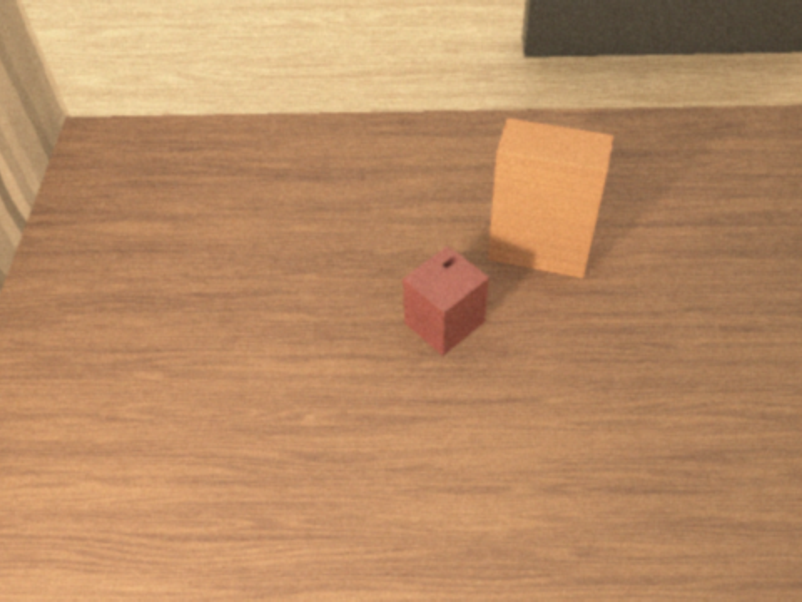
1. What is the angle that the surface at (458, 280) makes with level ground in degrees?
0 deg
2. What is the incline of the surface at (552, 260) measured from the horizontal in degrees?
90 deg
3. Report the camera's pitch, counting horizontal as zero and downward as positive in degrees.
52 deg
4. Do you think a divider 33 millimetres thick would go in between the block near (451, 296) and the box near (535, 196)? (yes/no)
yes
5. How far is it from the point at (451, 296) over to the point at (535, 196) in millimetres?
136 millimetres
